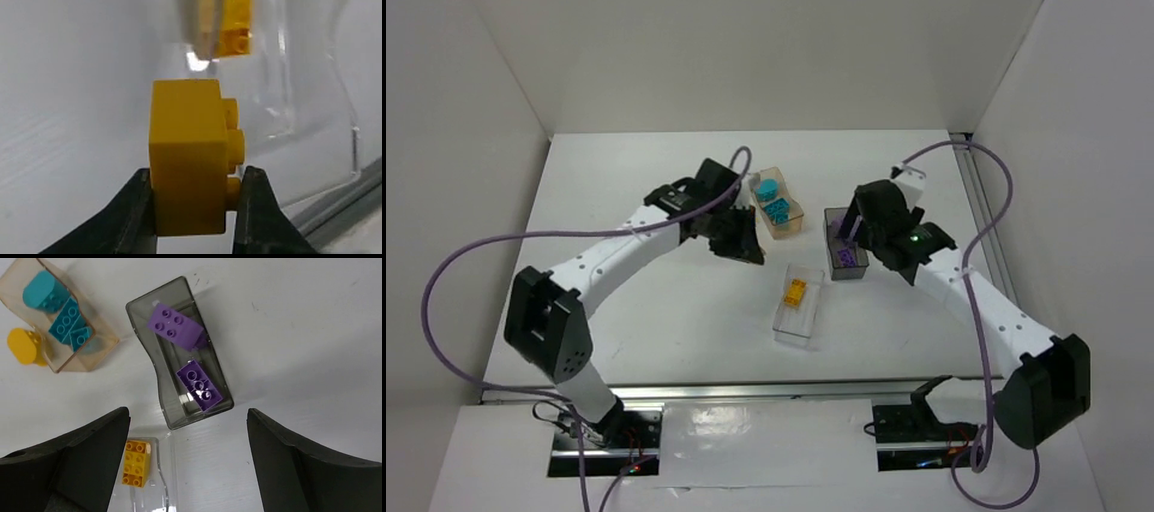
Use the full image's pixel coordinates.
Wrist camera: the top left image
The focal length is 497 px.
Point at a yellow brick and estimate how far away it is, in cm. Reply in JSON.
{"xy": [189, 151], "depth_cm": 12.4}
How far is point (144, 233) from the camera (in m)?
0.12
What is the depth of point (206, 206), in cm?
13.3
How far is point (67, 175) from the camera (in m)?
0.29
